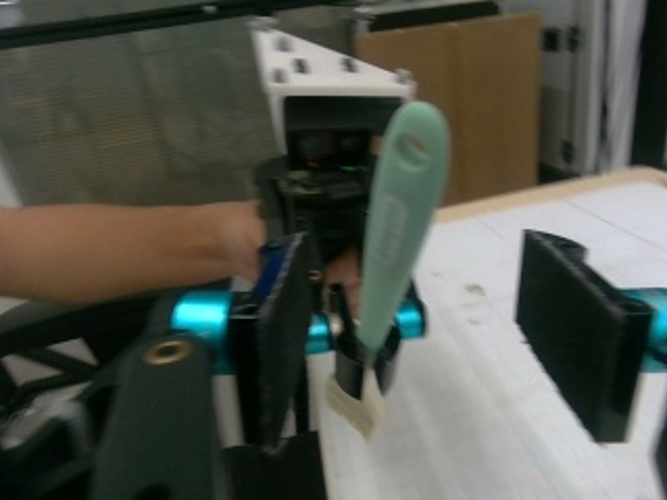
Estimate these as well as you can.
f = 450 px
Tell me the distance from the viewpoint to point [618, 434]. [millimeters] 75 millimeters
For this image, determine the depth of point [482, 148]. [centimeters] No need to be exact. 193 centimeters
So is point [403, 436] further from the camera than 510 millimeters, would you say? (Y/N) N
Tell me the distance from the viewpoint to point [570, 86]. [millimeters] 1998 millimeters
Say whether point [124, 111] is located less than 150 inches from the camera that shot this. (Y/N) Y
